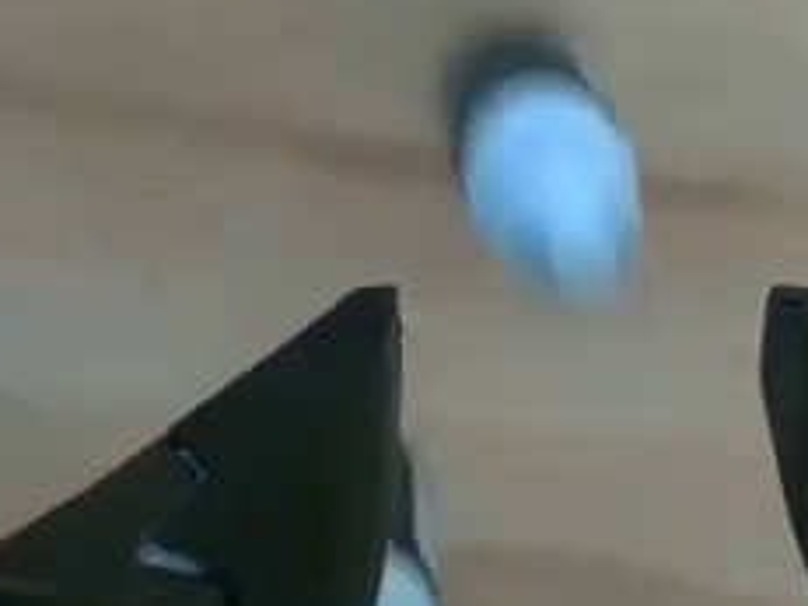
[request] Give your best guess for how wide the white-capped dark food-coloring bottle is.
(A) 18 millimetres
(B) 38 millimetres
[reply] (A) 18 millimetres
